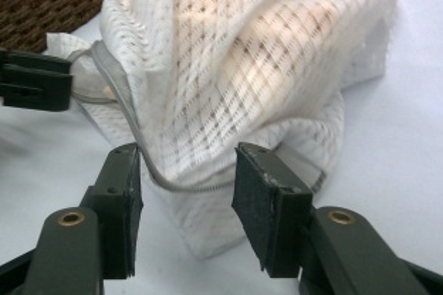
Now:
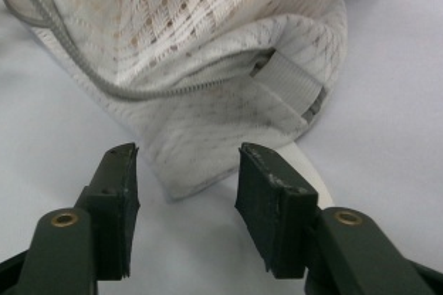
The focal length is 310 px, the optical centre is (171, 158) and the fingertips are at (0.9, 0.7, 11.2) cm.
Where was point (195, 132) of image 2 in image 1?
[216, 202]
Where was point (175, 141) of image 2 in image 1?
[199, 208]
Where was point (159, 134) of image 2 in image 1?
[186, 201]
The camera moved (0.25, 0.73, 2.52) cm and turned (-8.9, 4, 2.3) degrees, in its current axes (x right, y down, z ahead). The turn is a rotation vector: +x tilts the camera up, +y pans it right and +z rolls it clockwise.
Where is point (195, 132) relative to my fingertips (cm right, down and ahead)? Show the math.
Match in image 1: (216, 202)
Lens distortion: small
Without the rotation = (216, 202) rotated by (8.9, -4, -2.3) degrees = (194, 152)
Parallax in y = 152 − 132 = 20 px
Pixels from centre = 152 − 158 = -6 px
Depth = (focal length × move down − pixels from centre × move ahead) / parallax = (310 × 0.73 − (-6) × 2.52) / 20 = (226.3 − (-15.12)) / 20 = 241.42 / 20 = 12.1 cm
Right of the camera = (x − centre x) × depth / focal length = (195 − 171) × 12.1 / 310 = 0.9 cm
Down from the camera = (y − centre y) × depth / focal length = (132 − 158) × 12.1 / 310 = -1.0 cm
From the fingertips = (right, down, depth) − fingertips = (0.9, -1.0, 12.1) − (0.9, 0.7, 11.2) = (0.0, -1.7, 0.9) cm
If I closed now, would that point be between the fingertips? maybe
